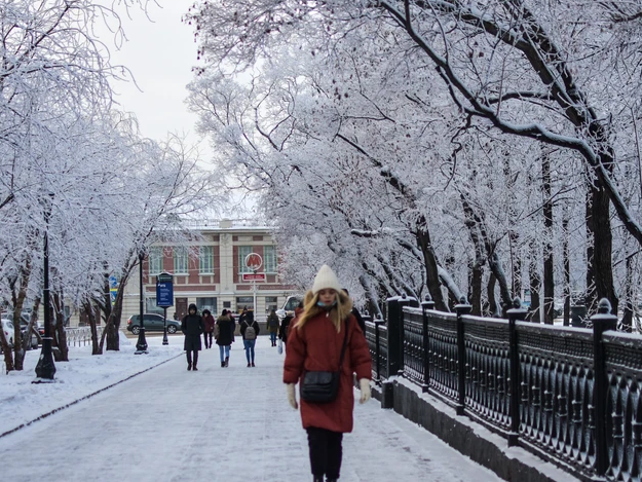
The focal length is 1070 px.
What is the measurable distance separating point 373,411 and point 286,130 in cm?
1784

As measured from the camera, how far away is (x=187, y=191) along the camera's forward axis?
42131mm

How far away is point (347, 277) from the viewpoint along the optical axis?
41177 millimetres

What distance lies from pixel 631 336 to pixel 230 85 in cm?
2992

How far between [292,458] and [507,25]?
543 centimetres

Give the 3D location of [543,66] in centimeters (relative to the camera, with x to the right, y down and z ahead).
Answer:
(264, -207, 1271)

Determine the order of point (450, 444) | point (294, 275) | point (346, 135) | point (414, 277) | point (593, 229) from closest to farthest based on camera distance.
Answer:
1. point (450, 444)
2. point (593, 229)
3. point (346, 135)
4. point (414, 277)
5. point (294, 275)

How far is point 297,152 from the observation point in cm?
3121

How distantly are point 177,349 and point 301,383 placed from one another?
40093 millimetres

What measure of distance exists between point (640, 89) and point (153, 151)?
99.5 ft

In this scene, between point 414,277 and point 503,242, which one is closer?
point 503,242

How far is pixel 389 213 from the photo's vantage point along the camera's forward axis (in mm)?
28071

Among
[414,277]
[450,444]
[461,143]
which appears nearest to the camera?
[450,444]

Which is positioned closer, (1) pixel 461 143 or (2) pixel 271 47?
(2) pixel 271 47

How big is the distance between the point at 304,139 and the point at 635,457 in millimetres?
26661

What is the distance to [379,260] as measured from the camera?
1348 inches

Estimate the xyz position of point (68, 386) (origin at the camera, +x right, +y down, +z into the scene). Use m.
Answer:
(-5.34, 3.08, 22.45)

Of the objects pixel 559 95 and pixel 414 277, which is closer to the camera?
pixel 559 95

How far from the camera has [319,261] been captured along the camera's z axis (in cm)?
4290

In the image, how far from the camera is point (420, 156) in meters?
21.9

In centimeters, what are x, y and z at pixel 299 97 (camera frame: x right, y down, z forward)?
(-68, -451, 3360)

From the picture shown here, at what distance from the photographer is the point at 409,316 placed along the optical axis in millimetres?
16086

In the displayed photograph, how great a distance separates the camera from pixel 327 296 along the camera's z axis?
8150mm
